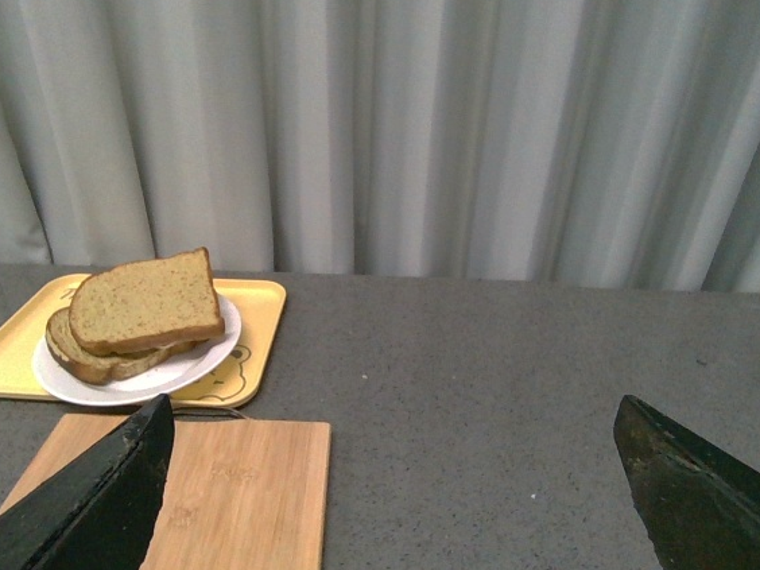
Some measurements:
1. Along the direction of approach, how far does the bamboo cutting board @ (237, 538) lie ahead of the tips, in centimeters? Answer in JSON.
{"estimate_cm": 15.7}
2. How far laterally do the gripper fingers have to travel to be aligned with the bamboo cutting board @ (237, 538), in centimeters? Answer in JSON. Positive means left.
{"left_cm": 7.8}
